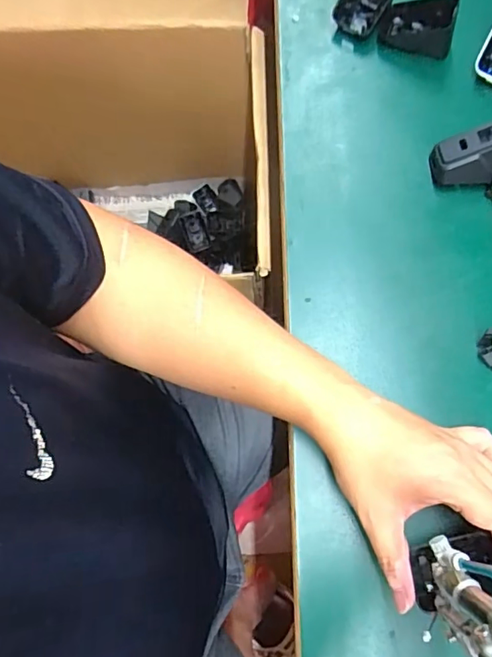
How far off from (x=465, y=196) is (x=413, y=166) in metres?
0.054

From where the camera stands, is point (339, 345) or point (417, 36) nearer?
point (339, 345)

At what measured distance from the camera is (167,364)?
37.8cm

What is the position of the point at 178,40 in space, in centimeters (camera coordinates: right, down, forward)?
(-8.7, -38.1, 69.6)

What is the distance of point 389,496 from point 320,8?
18.28 inches

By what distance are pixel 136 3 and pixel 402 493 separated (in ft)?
2.596

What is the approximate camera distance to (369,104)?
466 millimetres

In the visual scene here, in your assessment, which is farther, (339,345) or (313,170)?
(313,170)

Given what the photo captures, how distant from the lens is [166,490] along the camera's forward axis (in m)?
0.412

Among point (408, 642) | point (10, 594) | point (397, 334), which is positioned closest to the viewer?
point (10, 594)

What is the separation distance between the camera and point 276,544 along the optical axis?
103.8 centimetres

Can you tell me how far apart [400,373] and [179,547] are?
0.731 feet

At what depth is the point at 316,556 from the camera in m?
0.370

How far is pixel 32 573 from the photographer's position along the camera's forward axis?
9.54 inches

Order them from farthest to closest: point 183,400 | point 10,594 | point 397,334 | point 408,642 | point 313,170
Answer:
point 183,400 → point 313,170 → point 397,334 → point 408,642 → point 10,594

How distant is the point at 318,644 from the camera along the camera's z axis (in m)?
0.358

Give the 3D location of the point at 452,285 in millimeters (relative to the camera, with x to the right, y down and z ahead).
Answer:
(178, -36, 416)

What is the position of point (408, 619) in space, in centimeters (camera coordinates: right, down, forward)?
(11.7, 21.0, 34.7)

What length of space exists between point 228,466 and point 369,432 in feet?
0.844

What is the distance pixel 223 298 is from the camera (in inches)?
14.62

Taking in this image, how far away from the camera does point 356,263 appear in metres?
0.431

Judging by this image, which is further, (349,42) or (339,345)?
(349,42)

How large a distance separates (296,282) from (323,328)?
1.88 inches
